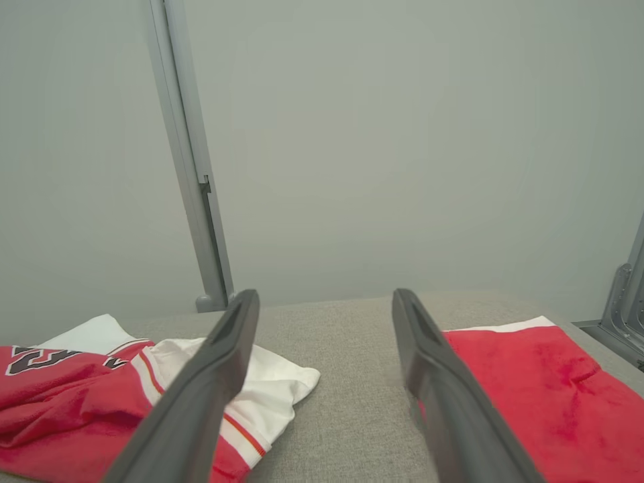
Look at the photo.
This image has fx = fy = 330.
the surface at (x=401, y=272) ↔ the surface at (x=274, y=373) distance: 21.0 inches
proximity winner the surface at (x=401, y=272) vs the surface at (x=274, y=373): the surface at (x=274, y=373)
the surface at (x=176, y=247) depth beyond the surface at (x=208, y=26): 4.5 inches
direct distance the surface at (x=176, y=247)–the surface at (x=479, y=312): 23.2 inches
the surface at (x=366, y=454) camera distance: 8.1 inches
distance camera to the surface at (x=522, y=259): 30.3 inches
the surface at (x=479, y=312) camera distance: 15.3 inches
